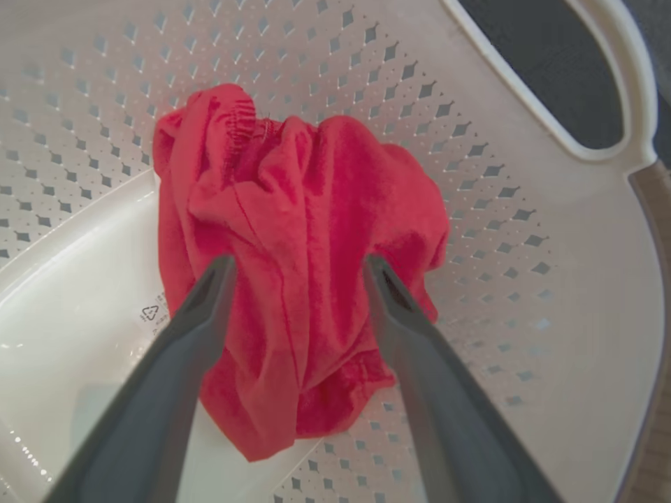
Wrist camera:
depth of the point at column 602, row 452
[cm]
10.4 cm
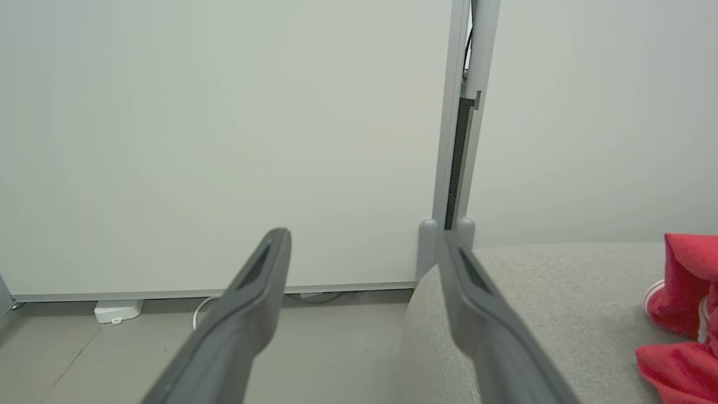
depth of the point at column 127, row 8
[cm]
59.7 cm
